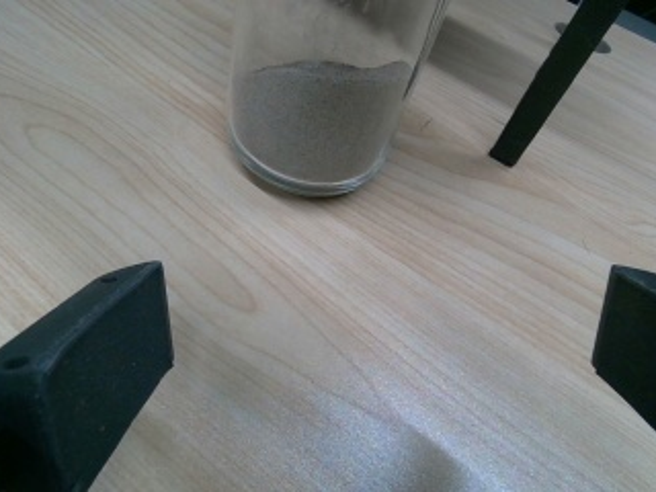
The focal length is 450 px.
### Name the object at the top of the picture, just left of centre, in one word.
Jar

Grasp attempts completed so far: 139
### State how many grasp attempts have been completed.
139 grasp attempts

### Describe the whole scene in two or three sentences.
A clear glass jar holding a grey-brown, sand-like material stands on a light wood-grain surface. A thin black bar slants down to the surface at the upper right. The dark fingers of a gripper show at the left and right edges.

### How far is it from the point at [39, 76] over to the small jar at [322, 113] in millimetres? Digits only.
107

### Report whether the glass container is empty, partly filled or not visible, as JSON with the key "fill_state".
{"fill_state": "partly filled"}

